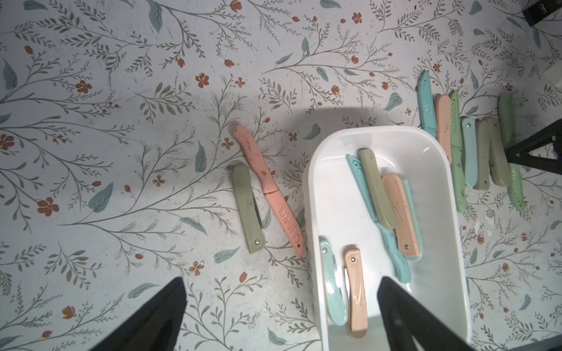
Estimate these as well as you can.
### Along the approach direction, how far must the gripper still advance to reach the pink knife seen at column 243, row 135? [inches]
Along the tool axis, the pink knife seen at column 243, row 135 sits beyond the tool tip by 6.7 inches.

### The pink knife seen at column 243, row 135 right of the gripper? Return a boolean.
false

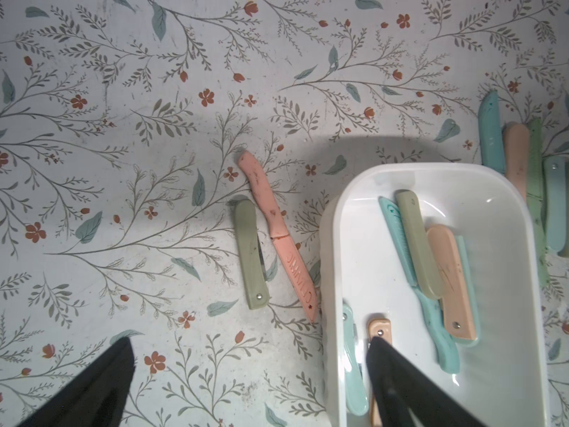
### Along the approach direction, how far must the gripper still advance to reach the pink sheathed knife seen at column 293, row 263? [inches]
Along the tool axis, the pink sheathed knife seen at column 293, row 263 sits beyond the tool tip by 5.1 inches.

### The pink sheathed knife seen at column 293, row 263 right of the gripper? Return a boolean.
true

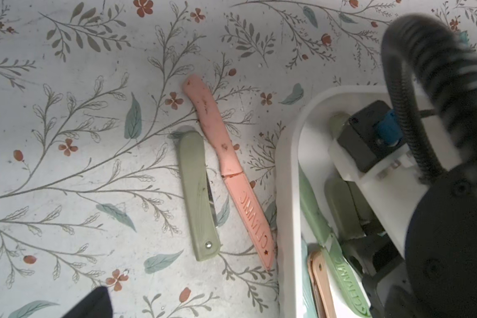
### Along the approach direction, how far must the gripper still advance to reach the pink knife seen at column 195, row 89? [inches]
Along the tool axis, the pink knife seen at column 195, row 89 sits beyond the tool tip by 6.5 inches.

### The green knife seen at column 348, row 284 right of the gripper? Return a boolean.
true

